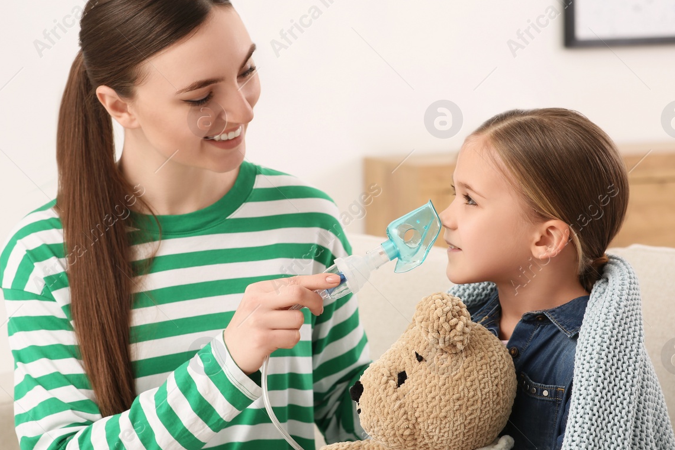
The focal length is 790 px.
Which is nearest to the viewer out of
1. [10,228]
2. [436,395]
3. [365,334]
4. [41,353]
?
[436,395]

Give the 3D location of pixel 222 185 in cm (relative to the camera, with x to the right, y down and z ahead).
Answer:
(-19, -6, 127)

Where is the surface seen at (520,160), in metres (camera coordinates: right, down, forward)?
(0.22, -0.08, 0.95)

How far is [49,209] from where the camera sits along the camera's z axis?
3.95 feet

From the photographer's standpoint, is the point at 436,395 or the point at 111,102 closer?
the point at 436,395

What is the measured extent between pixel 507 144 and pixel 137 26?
53cm

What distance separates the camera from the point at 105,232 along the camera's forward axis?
3.80ft

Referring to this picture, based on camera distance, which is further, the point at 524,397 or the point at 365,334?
the point at 365,334

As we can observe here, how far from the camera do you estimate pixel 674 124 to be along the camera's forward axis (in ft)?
11.6

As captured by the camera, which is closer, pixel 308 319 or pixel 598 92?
pixel 308 319

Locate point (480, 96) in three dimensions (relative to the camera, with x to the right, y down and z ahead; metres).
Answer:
(0.59, -0.53, 3.29)

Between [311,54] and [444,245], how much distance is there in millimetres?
918

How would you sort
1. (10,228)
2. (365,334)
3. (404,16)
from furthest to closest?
(404,16) > (10,228) > (365,334)

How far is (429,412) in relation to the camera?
2.80ft

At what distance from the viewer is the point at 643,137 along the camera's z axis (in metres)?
3.42

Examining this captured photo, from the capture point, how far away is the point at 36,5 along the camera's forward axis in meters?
2.62

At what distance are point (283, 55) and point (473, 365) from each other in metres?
2.34

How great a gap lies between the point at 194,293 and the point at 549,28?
101 inches

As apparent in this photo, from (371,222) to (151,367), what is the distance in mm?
2048

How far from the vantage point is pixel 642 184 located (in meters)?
2.79

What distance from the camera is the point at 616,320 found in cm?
88

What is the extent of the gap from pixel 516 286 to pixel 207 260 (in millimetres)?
477

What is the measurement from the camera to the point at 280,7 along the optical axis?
3.00 meters
